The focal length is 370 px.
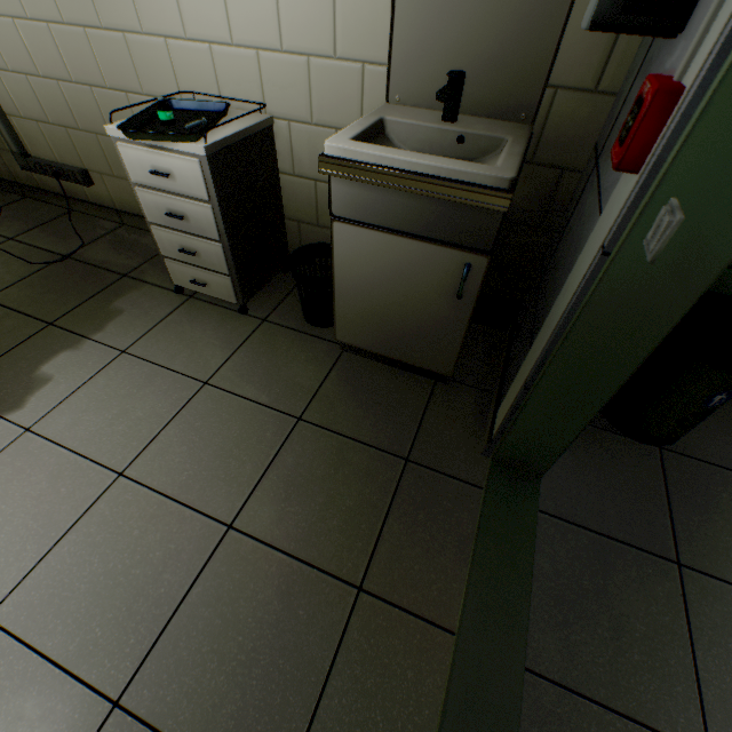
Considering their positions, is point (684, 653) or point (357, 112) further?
point (357, 112)

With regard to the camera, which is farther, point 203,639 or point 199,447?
point 199,447

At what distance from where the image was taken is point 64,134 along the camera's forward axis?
234 cm

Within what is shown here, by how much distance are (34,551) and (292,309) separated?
147 centimetres

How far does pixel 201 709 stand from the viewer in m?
0.98

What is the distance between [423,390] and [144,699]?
140 cm

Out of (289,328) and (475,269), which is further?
(289,328)

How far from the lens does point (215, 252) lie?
1.78 metres

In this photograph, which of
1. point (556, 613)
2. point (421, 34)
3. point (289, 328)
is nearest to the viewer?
point (556, 613)

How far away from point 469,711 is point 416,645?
0.63ft

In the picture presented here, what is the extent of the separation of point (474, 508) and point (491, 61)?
5.38 ft

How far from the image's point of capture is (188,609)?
1133 mm

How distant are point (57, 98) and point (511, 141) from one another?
2.64 metres

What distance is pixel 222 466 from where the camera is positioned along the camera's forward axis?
1.46 metres

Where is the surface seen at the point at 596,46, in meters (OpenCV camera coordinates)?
(0.76, -1.05, 1.21)

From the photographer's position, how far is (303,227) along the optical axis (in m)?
2.13

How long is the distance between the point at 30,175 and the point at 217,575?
332cm

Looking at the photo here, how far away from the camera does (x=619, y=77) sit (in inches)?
48.6

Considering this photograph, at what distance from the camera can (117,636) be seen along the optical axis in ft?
3.54

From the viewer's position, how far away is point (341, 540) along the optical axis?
1.29 meters

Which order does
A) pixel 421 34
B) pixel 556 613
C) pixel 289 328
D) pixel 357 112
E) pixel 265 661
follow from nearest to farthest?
pixel 265 661
pixel 556 613
pixel 421 34
pixel 357 112
pixel 289 328

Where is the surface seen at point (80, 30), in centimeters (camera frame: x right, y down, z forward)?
(-143, -168, 183)

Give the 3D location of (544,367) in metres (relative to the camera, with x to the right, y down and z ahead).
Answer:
(0.53, 0.01, 1.09)
